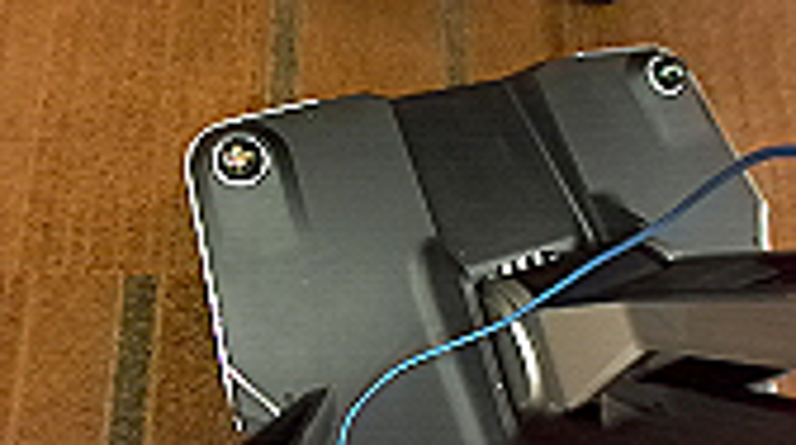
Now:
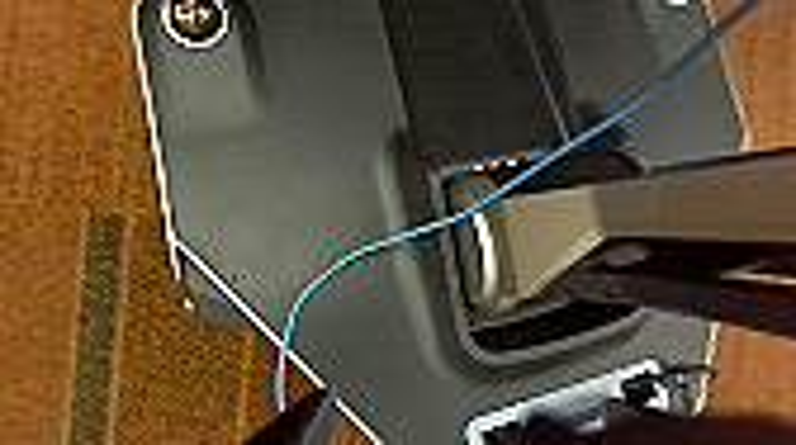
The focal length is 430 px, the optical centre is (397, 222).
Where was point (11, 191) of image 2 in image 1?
[56, 260]
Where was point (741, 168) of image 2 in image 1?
moved
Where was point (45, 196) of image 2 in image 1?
[86, 262]
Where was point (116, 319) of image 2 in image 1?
[148, 376]
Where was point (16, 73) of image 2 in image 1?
[65, 157]
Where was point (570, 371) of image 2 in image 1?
hidden
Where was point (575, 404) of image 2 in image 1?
hidden
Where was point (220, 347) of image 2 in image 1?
hidden
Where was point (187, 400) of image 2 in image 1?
out of view
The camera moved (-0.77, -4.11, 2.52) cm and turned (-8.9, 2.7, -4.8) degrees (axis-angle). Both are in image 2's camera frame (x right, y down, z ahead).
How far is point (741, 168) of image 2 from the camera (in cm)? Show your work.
Same point in image 1: it moved, so can't triangulate
Estimated depth ≈ 18.0 cm
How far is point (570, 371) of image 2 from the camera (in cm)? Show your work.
Same point in image 1: hidden, so can't triangulate
Estimated depth ≈ 43.4 cm
